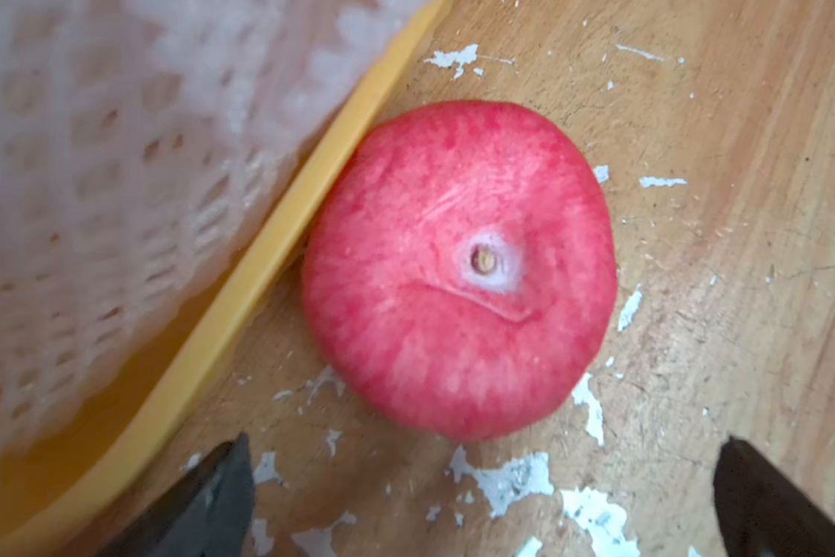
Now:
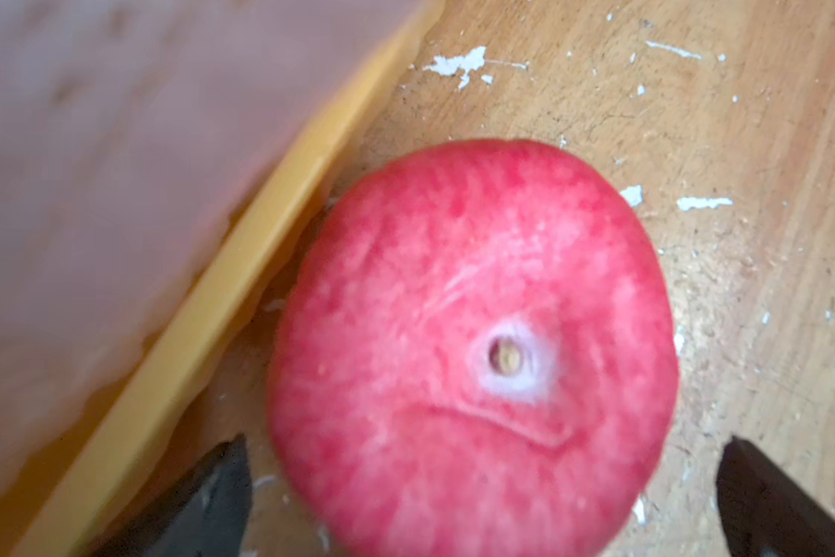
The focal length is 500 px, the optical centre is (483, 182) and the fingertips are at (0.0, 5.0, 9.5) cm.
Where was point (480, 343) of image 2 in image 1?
[464, 245]
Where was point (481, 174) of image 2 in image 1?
[468, 120]
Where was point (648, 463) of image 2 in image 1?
[588, 339]
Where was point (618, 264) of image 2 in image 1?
[568, 189]
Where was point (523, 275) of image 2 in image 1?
[497, 194]
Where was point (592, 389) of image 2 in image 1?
[547, 281]
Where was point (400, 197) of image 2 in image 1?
[406, 135]
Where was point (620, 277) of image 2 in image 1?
[570, 198]
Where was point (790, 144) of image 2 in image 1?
[739, 136]
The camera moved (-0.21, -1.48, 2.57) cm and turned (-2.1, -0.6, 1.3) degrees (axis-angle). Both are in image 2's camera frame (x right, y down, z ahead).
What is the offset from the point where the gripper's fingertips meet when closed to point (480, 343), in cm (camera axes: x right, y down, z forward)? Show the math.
Same point in image 1: (464, 245)
Lens distortion: small
Without the rotation = (464, 245) rotated by (2.1, 0.6, -1.3) degrees = (471, 227)
Parallax in y = 227 − 343 = -116 px
Pixels from centre = 227 − 182 = 45 px
Depth = (focal length × move down − pixels from centre × move ahead) ÷ parallax = (500 × (-1.48) − 45 × 2.57) ÷ (-116) = (-740 − 115.65) ÷ (-116) = -855.65 ÷ (-116) = 7.4 cm
Right of the camera ≈ 0.0 cm
Down from the camera ≈ 2.2 cm
Offset = (right, down, depth) − fingertips = (0.0, 2.2, 7.4) − (0.0, 5.0, 9.5) = (0.0, -2.8, -2.1) cm
Between the fingers? no
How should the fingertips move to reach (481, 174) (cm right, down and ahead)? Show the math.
Same point in image 1: (468, 120)
Lens distortion: small
Without the rotation = (468, 120) rotated by (2.1, 0.6, -1.3) degrees = (472, 102)
Parallax in y = 102 − 174 = -72 px
Pixels from centre = 102 − 182 = -80 px
Depth = (focal length × move down − pixels from centre × move ahead) ÷ parallax = (500 × (-1.48) − (-80) × 2.57) ÷ (-72) = (-740 − (-205.6)) ÷ (-72) = -534.4 ÷ (-72) = 7.4 cm
Right of the camera = (x − centre x) × depth ÷ focal length = (481 − 483) × 7.4 ÷ 500 = 0.0 cm
Down from the camera = (y − centre y) × depth ÷ focal length = (174 − 182) × 7.4 ÷ 500 = -0.1 cm
Offset = (right, down, depth) − fingertips = (0.0, -0.1, 7.4) − (0.0, 5.0, 9.5) = (0.0, -5.1, -2.1) cm
Between the fingers? no
